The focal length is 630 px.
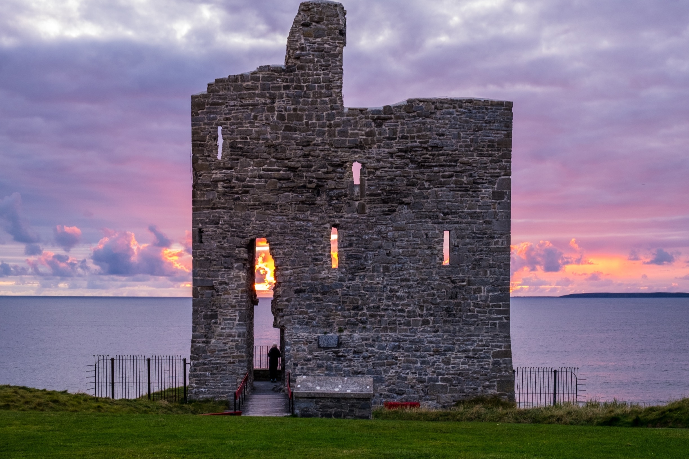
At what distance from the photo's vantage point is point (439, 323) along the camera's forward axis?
58.4 ft

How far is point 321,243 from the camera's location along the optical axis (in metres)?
17.8

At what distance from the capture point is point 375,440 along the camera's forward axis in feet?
34.5

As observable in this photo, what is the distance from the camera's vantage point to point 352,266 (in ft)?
58.4

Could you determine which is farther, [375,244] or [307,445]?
[375,244]

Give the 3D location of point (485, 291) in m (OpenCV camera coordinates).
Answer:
(4.01, 1.76, 18.00)

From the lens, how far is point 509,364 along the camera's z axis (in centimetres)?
1766

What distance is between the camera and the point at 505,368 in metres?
17.7

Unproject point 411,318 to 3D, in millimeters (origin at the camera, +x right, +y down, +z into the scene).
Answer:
(1890, 2515, 17781)

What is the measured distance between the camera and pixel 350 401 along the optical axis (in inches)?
519

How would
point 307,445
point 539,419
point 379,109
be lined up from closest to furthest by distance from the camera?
1. point 307,445
2. point 539,419
3. point 379,109

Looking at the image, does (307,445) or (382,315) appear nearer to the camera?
(307,445)

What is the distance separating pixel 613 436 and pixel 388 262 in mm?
7737

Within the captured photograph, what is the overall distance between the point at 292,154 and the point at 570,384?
33.6 m

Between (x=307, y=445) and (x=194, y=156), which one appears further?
(x=194, y=156)

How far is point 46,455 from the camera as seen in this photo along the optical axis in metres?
9.16

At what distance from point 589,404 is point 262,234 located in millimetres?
10059

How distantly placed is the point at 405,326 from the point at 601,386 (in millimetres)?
31307

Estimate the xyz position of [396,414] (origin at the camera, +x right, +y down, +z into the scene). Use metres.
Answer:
(1.32, 4.70, 16.02)

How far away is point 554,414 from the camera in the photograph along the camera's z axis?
50.2ft

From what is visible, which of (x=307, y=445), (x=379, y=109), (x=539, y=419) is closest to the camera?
(x=307, y=445)

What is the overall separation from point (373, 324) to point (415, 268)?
1972 mm

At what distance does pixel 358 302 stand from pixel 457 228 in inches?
139
